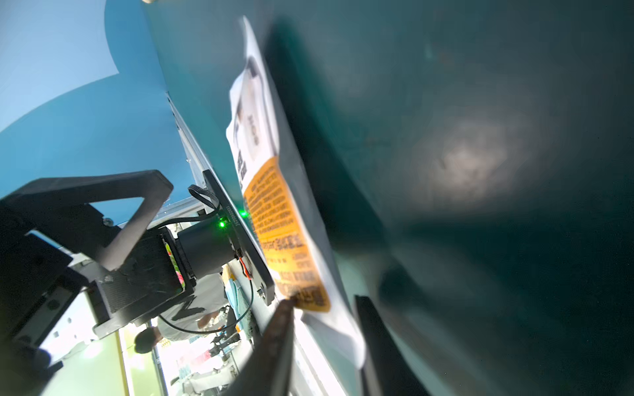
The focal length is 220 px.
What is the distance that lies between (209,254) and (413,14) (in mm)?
297

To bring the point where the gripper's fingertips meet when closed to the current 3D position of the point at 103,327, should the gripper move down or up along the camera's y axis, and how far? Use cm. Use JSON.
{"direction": "down", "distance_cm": 6.7}

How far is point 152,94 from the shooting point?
43.3 centimetres

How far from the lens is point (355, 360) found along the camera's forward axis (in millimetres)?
76

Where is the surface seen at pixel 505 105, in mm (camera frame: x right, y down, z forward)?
(33, -14, 38)

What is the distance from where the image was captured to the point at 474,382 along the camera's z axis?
7.0cm

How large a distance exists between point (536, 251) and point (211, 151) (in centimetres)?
29.9

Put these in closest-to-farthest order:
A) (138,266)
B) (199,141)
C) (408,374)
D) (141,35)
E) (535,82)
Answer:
(535,82) → (408,374) → (138,266) → (199,141) → (141,35)

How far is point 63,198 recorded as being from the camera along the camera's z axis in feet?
0.394

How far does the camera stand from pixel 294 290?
0.297ft

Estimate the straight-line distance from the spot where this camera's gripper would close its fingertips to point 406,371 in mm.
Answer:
41

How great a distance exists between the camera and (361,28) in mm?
53

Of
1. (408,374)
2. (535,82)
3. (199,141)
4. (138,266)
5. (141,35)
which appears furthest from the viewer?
(141,35)

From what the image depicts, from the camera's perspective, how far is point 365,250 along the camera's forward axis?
0.089m

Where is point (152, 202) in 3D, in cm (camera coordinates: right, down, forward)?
(-9.4, 0.7, 12.7)

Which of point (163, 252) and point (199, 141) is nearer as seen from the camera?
point (163, 252)

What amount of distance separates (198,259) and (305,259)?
24.2 centimetres

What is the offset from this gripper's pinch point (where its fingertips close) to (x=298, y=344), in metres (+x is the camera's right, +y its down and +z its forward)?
(-0.025, 0.110, 0.154)

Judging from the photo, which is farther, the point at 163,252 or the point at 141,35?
the point at 141,35

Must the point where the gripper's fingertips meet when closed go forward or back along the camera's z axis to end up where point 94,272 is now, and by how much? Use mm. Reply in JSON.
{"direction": "forward", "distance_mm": 111}

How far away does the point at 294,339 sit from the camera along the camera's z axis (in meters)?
0.093

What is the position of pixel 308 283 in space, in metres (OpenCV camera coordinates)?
(-0.003, 0.032, 0.082)

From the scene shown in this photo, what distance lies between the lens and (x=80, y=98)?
37.5cm

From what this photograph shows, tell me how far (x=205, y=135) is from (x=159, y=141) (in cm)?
31.8

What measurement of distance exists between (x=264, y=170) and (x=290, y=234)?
0.025 meters

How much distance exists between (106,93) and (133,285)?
1.158ft

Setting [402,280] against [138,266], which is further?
[138,266]
